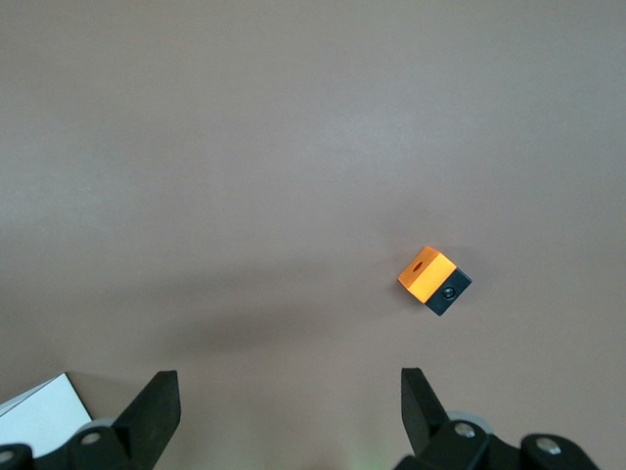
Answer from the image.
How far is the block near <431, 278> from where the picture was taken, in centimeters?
54.1 centimeters or so.

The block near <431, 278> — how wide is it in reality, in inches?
About 3.4 inches.

